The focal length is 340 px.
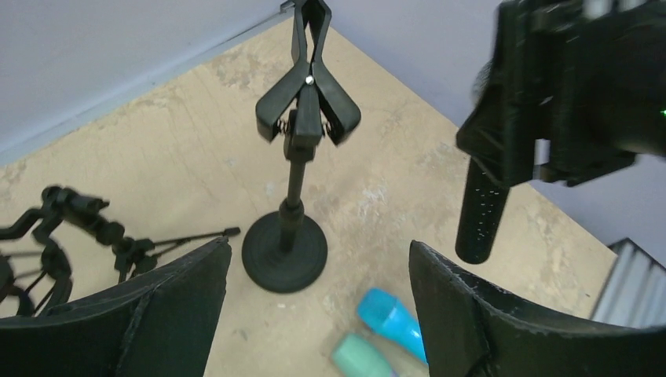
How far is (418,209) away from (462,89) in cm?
24.0

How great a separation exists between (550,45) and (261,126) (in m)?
0.143

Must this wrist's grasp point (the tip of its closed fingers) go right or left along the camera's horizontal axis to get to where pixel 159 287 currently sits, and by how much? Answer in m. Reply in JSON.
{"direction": "left", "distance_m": 0.039}

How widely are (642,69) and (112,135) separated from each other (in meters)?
0.562

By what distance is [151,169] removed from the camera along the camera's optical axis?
0.464 metres

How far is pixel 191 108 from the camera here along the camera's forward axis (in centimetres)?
51.9

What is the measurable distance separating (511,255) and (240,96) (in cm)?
48.9

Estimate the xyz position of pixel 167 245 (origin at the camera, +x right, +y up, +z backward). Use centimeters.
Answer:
(-21.4, -6.8, -42.0)

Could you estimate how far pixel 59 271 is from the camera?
0.202 m

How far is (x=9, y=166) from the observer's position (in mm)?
433

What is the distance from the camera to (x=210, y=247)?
125 millimetres

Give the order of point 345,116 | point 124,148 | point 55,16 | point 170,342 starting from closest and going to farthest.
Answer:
point 170,342
point 345,116
point 55,16
point 124,148

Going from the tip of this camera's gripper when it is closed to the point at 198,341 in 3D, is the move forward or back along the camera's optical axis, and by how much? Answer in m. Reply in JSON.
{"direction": "back", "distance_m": 0.037}

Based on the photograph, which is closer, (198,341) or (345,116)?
(198,341)

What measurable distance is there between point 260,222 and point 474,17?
1.416 feet

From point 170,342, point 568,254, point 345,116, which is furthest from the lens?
point 568,254

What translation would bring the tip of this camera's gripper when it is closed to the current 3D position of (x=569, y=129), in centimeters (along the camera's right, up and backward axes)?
(12.2, 5.5, -1.7)

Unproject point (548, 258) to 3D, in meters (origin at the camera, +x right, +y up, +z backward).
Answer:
(0.322, -0.103, -0.513)

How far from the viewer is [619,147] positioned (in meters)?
0.159

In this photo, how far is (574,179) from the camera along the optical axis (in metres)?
0.185

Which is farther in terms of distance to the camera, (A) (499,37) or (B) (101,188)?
(B) (101,188)

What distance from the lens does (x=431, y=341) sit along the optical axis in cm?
11.4

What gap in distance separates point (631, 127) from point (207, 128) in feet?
1.614

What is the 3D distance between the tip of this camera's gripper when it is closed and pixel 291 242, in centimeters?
25.6

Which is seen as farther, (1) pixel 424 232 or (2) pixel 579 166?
(1) pixel 424 232

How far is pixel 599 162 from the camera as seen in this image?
0.178 meters

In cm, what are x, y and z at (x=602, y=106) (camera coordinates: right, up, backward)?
(12.0, 3.9, -15.1)
